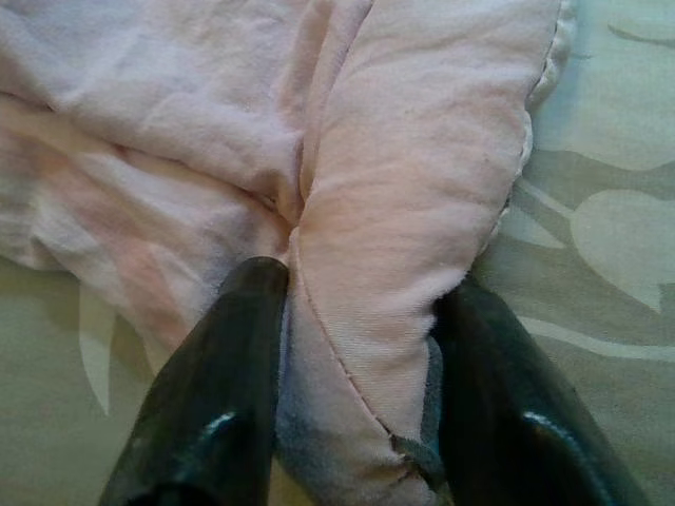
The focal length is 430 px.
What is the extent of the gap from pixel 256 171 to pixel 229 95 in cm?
2.4

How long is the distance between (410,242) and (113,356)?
0.267 feet

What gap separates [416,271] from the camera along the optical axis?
2.95 inches

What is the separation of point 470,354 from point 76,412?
10.1 cm

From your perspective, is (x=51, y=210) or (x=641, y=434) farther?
(x=51, y=210)

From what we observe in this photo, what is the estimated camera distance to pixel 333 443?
0.226ft

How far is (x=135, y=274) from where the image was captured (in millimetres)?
103

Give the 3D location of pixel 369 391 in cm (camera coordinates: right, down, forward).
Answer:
(0.6, 2.3, 6.9)

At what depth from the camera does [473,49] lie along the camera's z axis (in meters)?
0.096

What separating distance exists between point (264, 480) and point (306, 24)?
0.117 meters

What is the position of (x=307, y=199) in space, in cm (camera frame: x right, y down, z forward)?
(-0.6, -1.2, 9.7)

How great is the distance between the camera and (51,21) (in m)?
0.115

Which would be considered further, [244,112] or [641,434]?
[244,112]

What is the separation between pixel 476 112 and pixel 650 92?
60 mm

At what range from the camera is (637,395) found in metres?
0.090

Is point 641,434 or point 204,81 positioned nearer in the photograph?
point 641,434

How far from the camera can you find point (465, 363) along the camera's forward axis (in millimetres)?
66

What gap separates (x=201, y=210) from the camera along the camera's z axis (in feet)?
0.341

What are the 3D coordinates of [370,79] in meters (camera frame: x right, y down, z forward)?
(0.009, -0.040, 0.097)

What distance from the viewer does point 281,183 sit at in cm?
10.4

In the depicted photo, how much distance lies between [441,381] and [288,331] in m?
0.029
